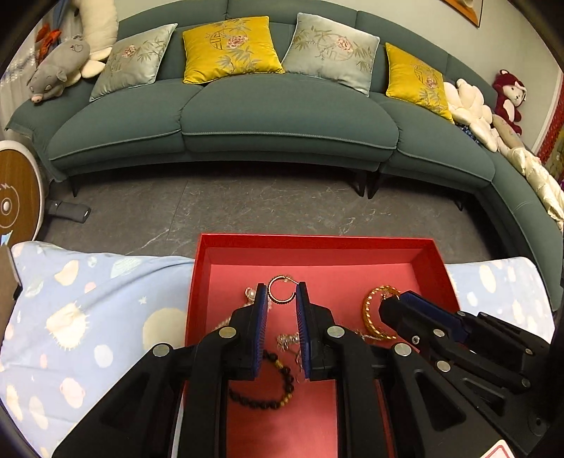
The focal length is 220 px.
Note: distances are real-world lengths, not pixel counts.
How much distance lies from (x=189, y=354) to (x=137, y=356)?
0.435ft

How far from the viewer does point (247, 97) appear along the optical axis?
56.6 centimetres

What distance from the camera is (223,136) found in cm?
56.8

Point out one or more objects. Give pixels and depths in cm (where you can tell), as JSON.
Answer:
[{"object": "table", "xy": [88, 317]}, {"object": "dark bead bracelet", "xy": [271, 388]}, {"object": "red tray", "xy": [437, 260], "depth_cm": 19.3}, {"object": "pearl strand", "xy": [249, 294]}, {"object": "gold hoop earring", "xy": [280, 291]}]

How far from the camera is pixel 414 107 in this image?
72.4 centimetres

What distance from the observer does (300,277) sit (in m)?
0.212

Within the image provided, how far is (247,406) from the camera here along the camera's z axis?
13.4 centimetres

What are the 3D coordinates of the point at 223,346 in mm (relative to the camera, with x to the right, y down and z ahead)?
(-22, 40, 70)

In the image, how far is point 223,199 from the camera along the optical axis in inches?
31.76

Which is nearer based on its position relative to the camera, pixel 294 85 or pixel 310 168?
pixel 294 85

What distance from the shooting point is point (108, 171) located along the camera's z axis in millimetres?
856

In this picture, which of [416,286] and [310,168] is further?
[310,168]

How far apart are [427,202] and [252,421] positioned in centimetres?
119.4

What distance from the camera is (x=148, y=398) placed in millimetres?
42

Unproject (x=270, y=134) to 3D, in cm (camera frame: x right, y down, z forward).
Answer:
(-3.6, -29.3, 57.4)

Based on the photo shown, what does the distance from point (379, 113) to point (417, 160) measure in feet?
0.714

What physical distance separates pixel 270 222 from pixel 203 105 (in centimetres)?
45.2
